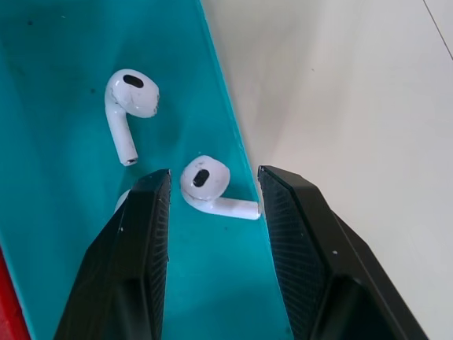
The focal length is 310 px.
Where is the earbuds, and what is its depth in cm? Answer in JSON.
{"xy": [203, 179], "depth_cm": 12.2}
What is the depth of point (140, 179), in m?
0.09
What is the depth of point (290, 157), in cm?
15.0
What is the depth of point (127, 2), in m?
0.14
